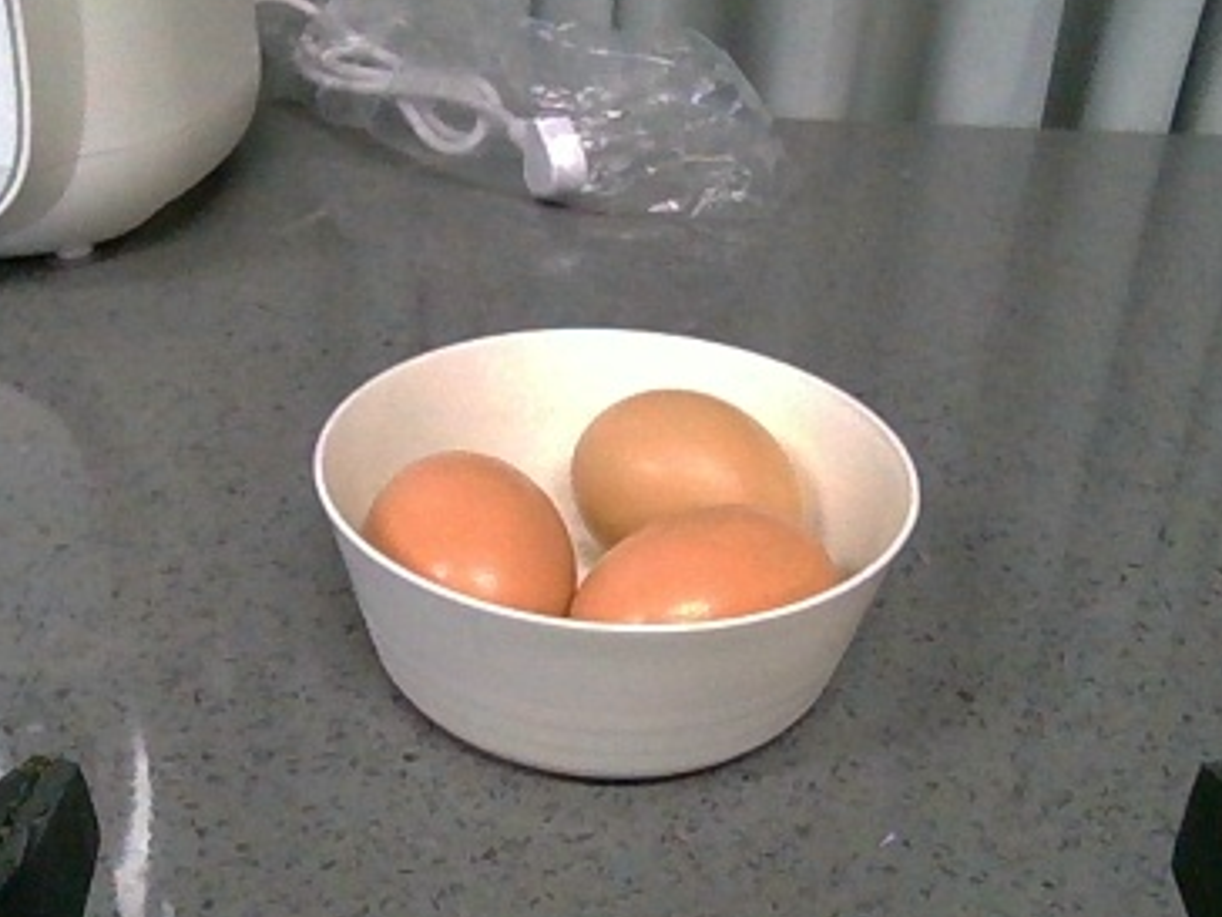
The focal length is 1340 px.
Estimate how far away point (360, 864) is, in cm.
23.4
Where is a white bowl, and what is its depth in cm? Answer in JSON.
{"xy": [555, 693], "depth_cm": 22.9}
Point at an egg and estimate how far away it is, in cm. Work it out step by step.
Pixel: (468, 518)
Edges: (389, 484), (575, 570)
Apparent size = √((575 - 389)² + (570 - 484)²) = 205 px
Physical size ≈ 4.1 cm
Distance = focal length × physical size / apparent size = 1340 × 4.1 / 205 = 26.8 cm
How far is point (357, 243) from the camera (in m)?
0.498
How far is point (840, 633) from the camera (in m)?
0.240
